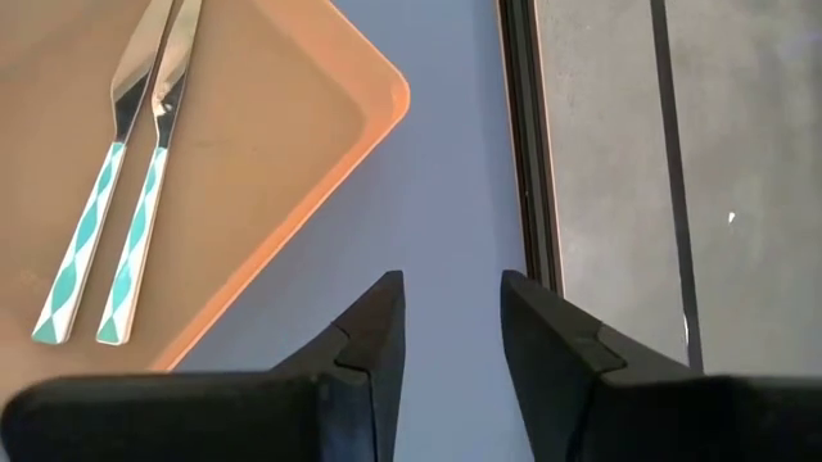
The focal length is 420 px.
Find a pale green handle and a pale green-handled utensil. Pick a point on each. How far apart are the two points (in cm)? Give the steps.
Pale green handle: pixel (53, 329), depth ≈ 23.1 cm
Pale green-handled utensil: pixel (132, 75), depth ≈ 25.3 cm
Gap across the image ≈ 15.4 cm
Depth gap = 25.3 - 23.1 = 2.2 cm
Distance = √(gap across the image² + depth gap²) = √(15.4² + 2.2²) = 15.6 cm
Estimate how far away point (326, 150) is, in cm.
29.3
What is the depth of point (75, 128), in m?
0.243
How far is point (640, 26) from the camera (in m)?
1.532
